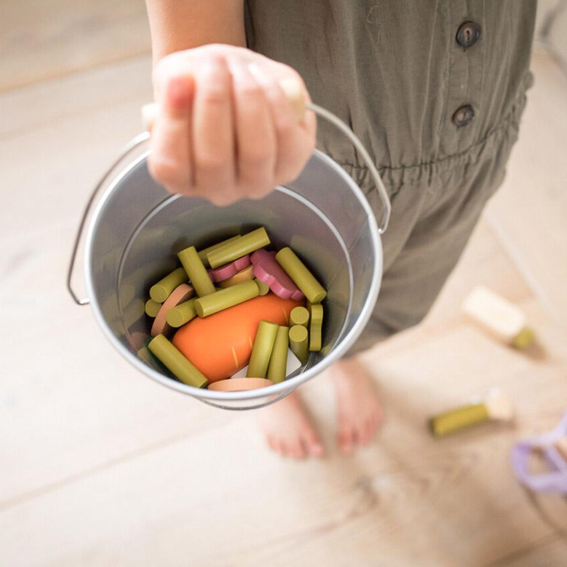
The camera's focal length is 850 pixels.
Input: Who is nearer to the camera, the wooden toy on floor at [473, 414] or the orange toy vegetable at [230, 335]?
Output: Weighing the wooden toy on floor at [473, 414] against the orange toy vegetable at [230, 335] for camera distance, the nearer is the orange toy vegetable.
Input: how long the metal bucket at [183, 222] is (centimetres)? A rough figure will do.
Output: The estimate for the length of the metal bucket at [183, 222] is 19 centimetres.
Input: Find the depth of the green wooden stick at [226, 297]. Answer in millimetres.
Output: In this image, the depth of the green wooden stick at [226, 297] is roughly 545 millimetres.
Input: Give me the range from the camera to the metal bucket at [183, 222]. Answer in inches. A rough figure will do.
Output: Along the camera's viewing axis, the metal bucket at [183, 222] is 22 inches out.
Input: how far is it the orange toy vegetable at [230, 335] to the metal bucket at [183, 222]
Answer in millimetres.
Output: The orange toy vegetable at [230, 335] and the metal bucket at [183, 222] sit about 79 millimetres from each other.
